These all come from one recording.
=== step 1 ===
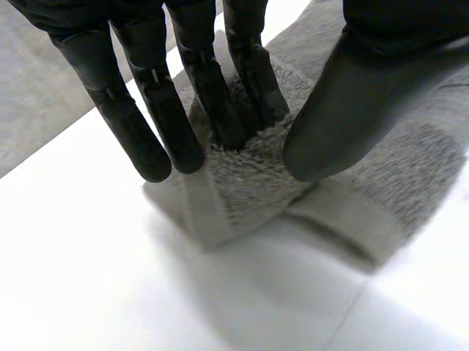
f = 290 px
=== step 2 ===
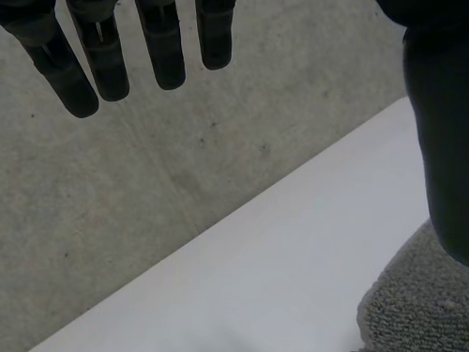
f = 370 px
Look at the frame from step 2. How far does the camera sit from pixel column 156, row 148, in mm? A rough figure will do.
Close to 664 mm.

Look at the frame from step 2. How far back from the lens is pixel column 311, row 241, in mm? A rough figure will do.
Roughly 459 mm.

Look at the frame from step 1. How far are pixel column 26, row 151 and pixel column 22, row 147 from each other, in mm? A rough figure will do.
Straight line: 7 mm.

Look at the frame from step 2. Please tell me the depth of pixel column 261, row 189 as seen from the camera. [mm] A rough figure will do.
759 mm from the camera.

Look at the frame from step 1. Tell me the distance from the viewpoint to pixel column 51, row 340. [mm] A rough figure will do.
About 169 mm from the camera.

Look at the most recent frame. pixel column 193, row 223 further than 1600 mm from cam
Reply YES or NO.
NO.

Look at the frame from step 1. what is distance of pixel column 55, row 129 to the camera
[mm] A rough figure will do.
I'd estimate 502 mm.

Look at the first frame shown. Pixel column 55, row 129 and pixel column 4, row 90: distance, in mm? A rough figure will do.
Roughly 90 mm in a straight line.

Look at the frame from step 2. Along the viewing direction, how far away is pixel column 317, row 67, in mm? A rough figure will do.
Roughly 828 mm from the viewpoint.

